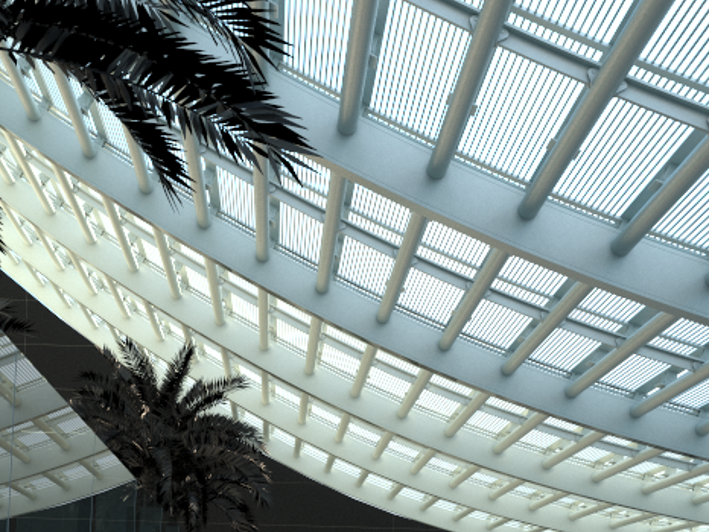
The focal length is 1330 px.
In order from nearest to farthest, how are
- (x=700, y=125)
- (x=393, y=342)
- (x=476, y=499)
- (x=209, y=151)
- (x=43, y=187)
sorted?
(x=700, y=125), (x=209, y=151), (x=393, y=342), (x=43, y=187), (x=476, y=499)

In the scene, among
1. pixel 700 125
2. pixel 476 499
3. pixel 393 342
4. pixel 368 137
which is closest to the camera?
pixel 700 125

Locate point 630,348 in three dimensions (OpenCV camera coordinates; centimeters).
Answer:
(322, 98, 1570)

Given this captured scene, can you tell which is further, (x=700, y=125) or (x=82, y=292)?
(x=82, y=292)

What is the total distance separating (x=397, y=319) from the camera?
19.0m

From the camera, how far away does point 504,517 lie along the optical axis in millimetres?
30580

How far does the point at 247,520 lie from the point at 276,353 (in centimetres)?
1024

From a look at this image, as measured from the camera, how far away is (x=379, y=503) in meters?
36.3

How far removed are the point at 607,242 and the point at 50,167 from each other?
39.8 feet

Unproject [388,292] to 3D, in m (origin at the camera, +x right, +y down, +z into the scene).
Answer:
(0.44, 0.36, 17.38)

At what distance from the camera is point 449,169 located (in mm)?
13141

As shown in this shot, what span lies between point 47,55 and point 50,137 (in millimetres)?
11204

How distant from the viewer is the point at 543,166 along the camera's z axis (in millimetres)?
11898

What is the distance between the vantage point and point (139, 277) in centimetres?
2516

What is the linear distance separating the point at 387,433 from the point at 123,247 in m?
6.91

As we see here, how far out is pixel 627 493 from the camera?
24.6 meters

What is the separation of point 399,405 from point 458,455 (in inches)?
57.2

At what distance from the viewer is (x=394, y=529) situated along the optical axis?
36.7m

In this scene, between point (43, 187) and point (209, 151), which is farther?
point (43, 187)

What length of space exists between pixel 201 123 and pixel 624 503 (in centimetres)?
1787

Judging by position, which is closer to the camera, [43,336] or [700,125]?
[700,125]

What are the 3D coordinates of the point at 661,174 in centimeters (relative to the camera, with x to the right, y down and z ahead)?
(266, -77, 1200)

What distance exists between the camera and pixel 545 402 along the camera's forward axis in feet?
61.7
